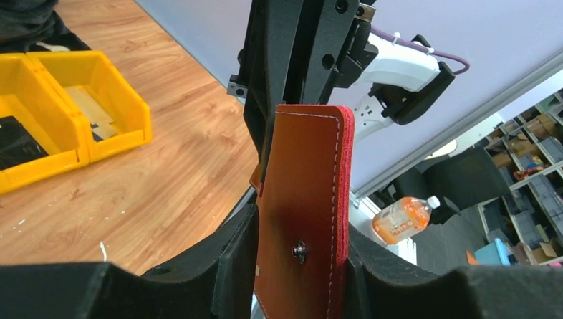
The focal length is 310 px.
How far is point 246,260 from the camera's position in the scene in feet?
0.332

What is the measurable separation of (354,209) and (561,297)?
95.0 centimetres

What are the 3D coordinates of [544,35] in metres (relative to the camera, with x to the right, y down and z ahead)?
(0.568, -0.267, 0.649)

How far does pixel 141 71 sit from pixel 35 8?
0.231 m

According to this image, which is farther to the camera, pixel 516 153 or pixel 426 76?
pixel 516 153

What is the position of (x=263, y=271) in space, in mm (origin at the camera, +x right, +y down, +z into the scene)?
(-8, 49, 135)

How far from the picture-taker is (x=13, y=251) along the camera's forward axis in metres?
0.390

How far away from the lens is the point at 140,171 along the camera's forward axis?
0.565 m

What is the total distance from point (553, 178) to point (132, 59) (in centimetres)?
555.8

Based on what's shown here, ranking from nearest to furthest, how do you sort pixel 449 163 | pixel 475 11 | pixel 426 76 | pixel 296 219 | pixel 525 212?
pixel 296 219 < pixel 426 76 < pixel 475 11 < pixel 449 163 < pixel 525 212

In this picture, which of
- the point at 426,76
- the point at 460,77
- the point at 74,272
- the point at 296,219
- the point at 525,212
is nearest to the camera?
the point at 74,272

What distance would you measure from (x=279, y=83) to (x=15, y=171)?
409 mm

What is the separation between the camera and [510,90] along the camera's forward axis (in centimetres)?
71.4

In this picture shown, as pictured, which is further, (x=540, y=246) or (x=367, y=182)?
(x=540, y=246)

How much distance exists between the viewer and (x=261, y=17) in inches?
7.71

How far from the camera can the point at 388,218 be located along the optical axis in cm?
90.3

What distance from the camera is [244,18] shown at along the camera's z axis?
0.854 metres

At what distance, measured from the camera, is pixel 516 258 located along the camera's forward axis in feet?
12.334

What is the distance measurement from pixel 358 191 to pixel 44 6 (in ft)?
2.844

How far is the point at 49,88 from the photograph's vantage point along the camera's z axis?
0.463 meters

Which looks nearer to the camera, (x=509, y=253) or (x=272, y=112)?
(x=272, y=112)

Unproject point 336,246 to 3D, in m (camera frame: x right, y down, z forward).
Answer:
(0.015, 0.024, 0.085)

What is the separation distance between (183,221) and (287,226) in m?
0.485
